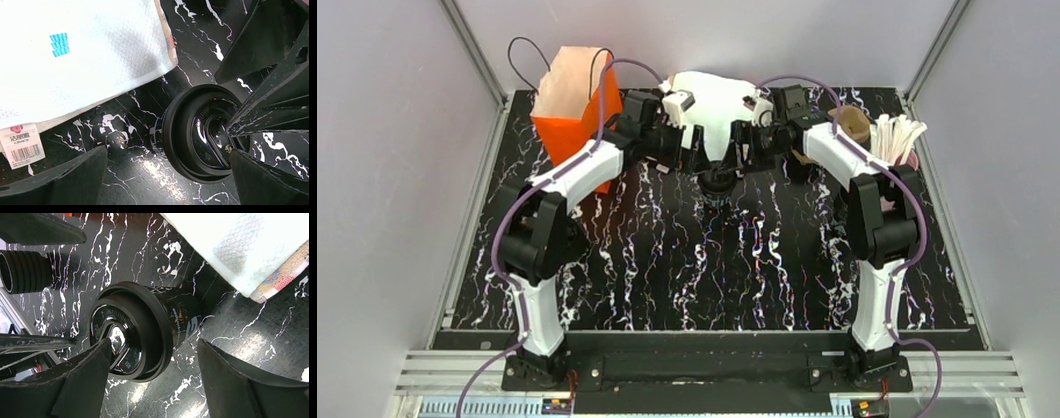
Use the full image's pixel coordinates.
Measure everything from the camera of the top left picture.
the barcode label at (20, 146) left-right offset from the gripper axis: left: 14.5 cm
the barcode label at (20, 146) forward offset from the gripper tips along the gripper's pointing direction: 3.2 cm
